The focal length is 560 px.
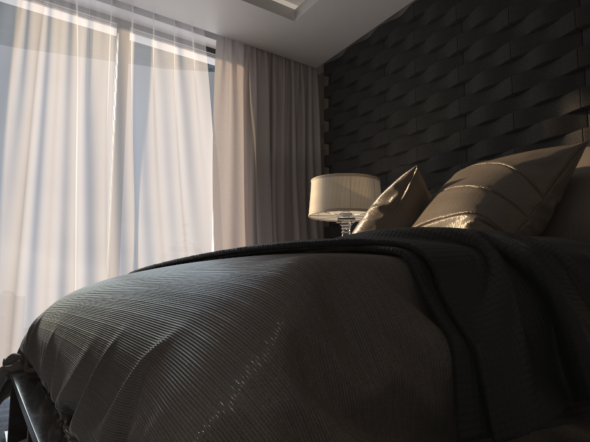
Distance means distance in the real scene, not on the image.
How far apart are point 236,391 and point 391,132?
140 inches

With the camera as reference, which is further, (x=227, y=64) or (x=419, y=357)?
(x=227, y=64)

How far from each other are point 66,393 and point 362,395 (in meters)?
0.63

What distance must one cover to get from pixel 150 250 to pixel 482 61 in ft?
8.00

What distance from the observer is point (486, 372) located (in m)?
0.64

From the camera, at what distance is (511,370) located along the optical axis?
0.65 metres

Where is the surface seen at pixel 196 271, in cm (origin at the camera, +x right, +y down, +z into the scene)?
(-15, 8, 90)

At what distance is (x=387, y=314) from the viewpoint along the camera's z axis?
2.08 ft

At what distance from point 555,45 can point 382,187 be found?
60.3 inches

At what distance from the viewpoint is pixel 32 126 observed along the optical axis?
357 cm

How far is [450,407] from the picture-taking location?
2.12 ft

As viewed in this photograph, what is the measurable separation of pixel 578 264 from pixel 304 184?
3.84 meters

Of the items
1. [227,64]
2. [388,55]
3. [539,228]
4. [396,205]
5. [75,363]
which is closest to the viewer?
[75,363]

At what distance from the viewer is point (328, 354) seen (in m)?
0.58

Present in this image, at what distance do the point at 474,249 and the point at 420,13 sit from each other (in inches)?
130

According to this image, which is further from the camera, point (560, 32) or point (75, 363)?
point (560, 32)

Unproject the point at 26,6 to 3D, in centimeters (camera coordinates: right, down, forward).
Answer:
(-163, -131, 361)

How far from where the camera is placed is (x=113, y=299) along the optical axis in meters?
1.05

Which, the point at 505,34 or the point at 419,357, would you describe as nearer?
the point at 419,357

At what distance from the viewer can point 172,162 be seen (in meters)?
4.02

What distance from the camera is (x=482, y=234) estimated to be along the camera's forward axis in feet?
2.62

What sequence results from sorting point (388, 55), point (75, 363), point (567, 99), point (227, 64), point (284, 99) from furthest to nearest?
1. point (284, 99)
2. point (227, 64)
3. point (388, 55)
4. point (567, 99)
5. point (75, 363)

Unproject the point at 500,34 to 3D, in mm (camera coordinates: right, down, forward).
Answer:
(1152, -1044, 3064)
